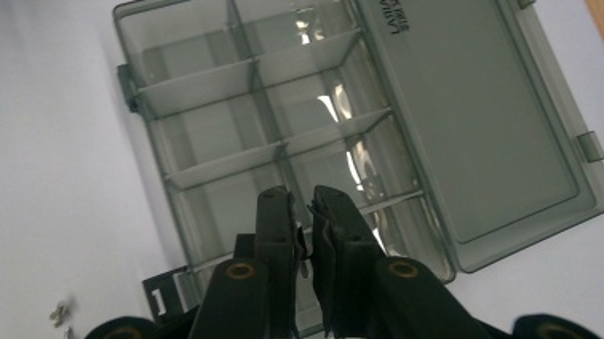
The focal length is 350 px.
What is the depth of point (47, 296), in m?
0.201
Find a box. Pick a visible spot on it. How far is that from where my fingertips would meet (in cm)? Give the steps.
Where the fingertips would meet: pixel (296, 218), depth ≈ 11.2 cm
Box: pixel (251, 160), depth ≈ 19.7 cm
Forward = object depth − fingertip depth = 19.7 − 11.2 = 8.5 cm
Right of the fingertips ≈ -1.9 cm
Down from the fingertips ≈ -2.6 cm
Straight-line distance = √(forward² + right² + down²) = √(8.5² + (-1.9)² + (-2.6)²) = 9.1 cm
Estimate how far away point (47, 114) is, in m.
0.214
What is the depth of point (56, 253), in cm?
20.5
